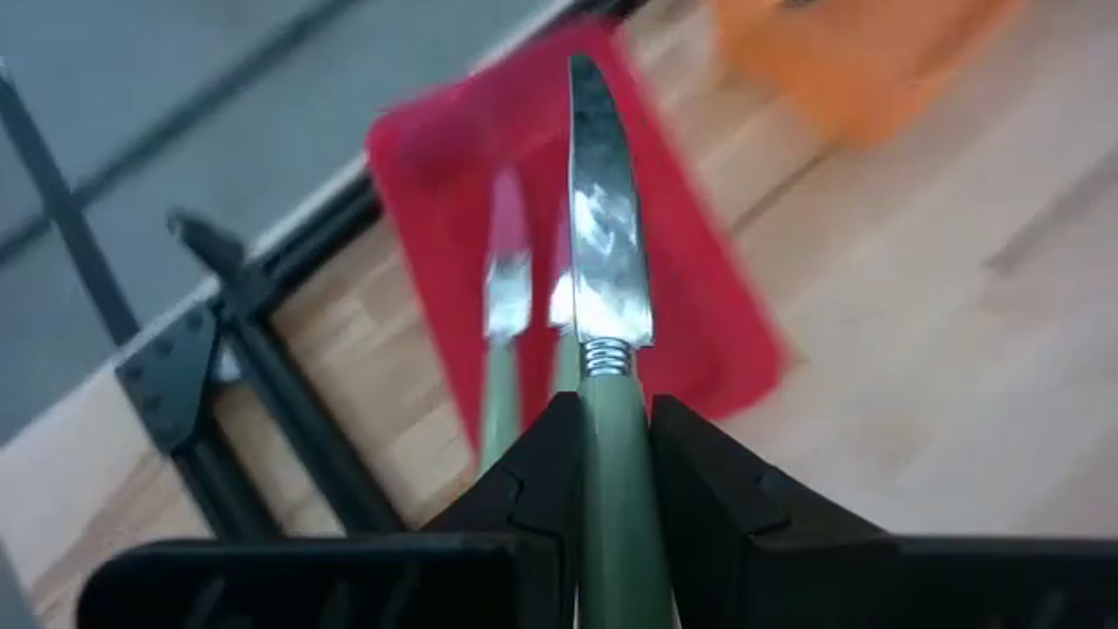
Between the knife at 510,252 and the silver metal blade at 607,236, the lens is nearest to the silver metal blade.
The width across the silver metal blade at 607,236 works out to 1.5 cm.
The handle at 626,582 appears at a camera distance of 8.3 cm.
